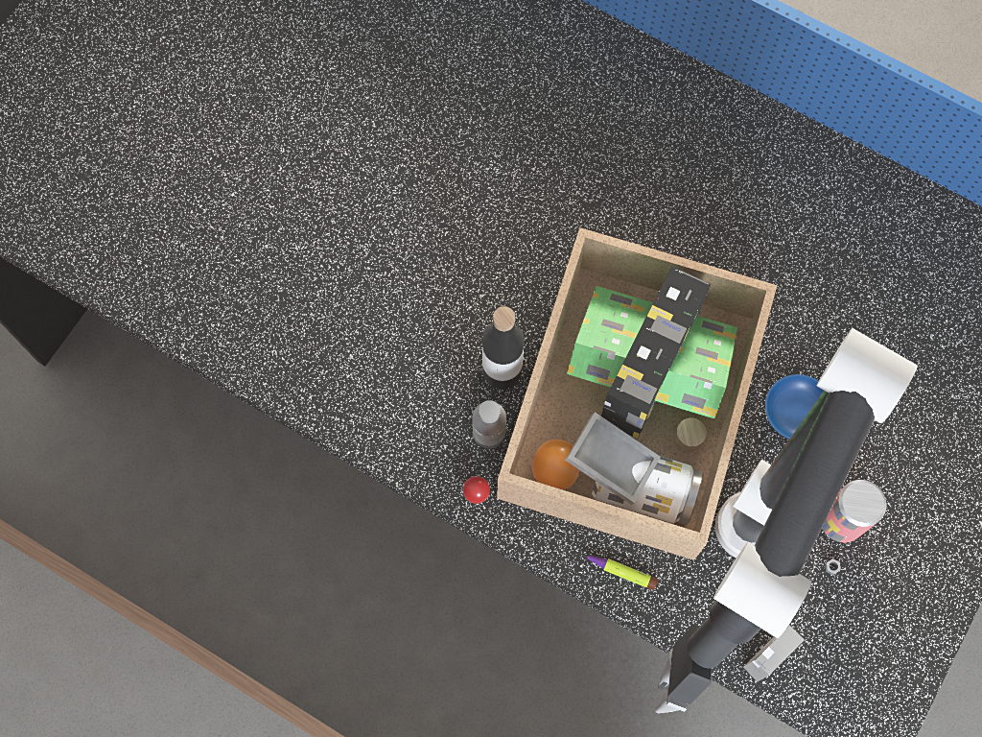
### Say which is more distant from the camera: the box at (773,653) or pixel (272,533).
pixel (272,533)

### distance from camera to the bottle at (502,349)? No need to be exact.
about 6 ft

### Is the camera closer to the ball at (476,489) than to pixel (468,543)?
yes

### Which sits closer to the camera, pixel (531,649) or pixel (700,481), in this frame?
pixel (700,481)

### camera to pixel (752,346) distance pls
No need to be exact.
about 7 ft

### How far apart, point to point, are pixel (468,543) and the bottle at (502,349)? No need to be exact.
about 4 ft

